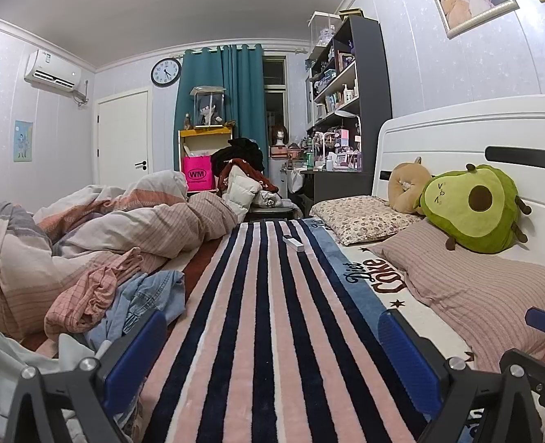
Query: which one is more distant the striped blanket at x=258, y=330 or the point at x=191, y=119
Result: point at x=191, y=119
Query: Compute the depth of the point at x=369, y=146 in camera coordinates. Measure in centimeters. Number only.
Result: 154
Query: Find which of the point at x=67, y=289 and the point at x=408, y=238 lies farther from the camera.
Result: point at x=408, y=238
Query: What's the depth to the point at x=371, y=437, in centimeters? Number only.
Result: 20
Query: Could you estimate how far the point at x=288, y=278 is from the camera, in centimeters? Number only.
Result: 72
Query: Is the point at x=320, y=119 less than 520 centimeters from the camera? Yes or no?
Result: Yes
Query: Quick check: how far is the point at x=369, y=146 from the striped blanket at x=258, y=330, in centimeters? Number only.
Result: 146
